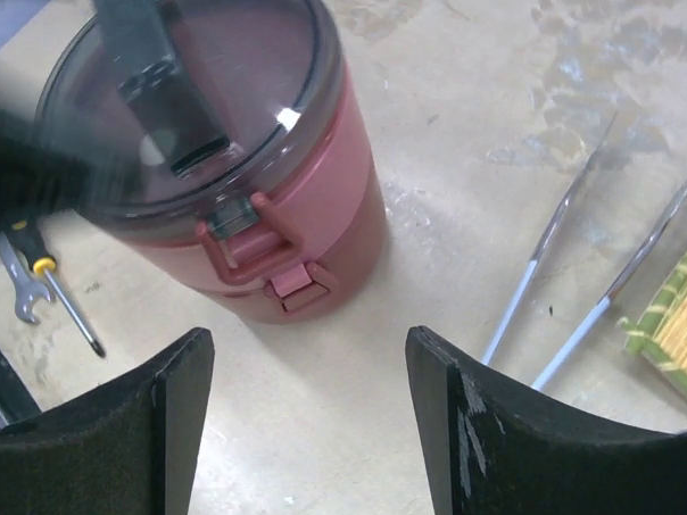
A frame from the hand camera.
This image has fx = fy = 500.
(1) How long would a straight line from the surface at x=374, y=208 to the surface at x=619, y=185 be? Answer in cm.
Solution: 17.8 cm
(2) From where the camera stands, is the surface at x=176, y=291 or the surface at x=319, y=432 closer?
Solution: the surface at x=319, y=432
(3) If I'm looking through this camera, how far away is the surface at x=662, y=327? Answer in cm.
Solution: 28.4 cm
